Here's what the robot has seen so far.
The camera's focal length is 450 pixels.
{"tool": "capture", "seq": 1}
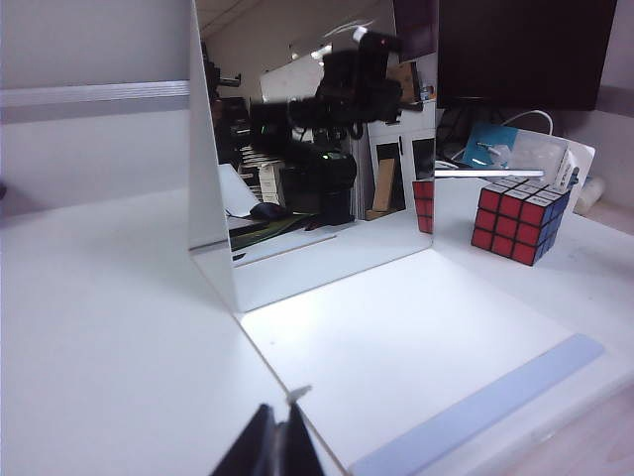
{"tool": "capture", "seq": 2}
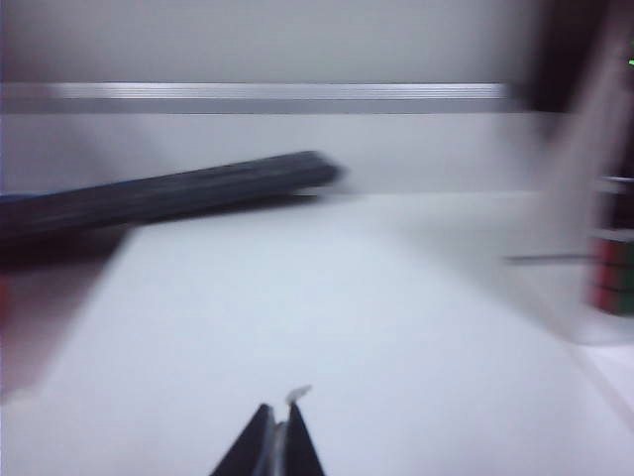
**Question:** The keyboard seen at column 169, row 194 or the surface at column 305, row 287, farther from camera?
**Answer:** The keyboard seen at column 169, row 194 is deeper.

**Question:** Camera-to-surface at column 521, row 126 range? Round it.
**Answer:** About 58 cm from the camera.

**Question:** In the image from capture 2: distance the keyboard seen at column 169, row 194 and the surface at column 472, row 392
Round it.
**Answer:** Approximately 33 cm.

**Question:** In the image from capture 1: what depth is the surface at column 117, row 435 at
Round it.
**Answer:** Estimated at 23 cm.

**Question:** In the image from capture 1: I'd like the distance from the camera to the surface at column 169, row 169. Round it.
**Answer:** Its depth is about 60 cm.

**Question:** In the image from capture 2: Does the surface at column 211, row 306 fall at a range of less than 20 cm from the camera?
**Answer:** No

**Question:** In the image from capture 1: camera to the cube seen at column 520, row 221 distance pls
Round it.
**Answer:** Depth: 38 cm.

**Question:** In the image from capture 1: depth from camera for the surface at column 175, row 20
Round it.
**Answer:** Roughly 56 cm from the viewpoint.

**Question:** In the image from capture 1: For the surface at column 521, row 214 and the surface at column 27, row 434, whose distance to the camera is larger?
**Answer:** The surface at column 521, row 214 is further.

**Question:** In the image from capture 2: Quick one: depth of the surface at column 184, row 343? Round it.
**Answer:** The depth is 29 cm.

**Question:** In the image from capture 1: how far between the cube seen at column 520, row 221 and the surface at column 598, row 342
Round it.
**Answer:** My estimate is 12 cm.

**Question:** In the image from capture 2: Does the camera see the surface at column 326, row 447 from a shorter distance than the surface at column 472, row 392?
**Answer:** Yes

